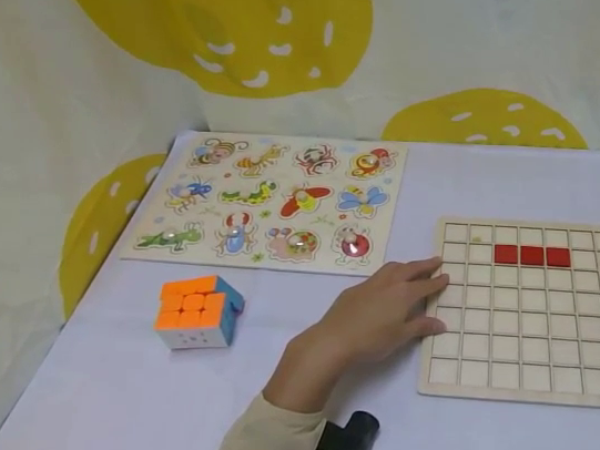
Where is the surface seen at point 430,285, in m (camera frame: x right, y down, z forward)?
(0.130, 0.069, 0.525)

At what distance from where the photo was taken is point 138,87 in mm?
682

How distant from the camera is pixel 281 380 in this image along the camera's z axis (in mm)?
442

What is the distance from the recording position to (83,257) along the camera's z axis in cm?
67.7

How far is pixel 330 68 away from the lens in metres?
0.624

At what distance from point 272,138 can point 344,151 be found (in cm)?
10.9

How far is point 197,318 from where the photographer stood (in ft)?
1.793

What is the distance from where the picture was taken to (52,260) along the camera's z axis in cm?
63.3

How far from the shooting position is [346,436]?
47.4cm

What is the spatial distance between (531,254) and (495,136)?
0.192m

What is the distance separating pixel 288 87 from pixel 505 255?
14.05 inches

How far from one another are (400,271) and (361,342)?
11.3 cm

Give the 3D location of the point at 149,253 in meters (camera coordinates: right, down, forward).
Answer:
(-0.163, 0.032, 0.676)

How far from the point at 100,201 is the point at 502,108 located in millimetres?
488

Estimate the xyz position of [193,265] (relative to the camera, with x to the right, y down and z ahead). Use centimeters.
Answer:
(-11.1, 4.8, 65.0)

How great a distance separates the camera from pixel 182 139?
2.586ft

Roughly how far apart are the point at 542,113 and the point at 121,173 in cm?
52.2

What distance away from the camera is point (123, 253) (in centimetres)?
68.8
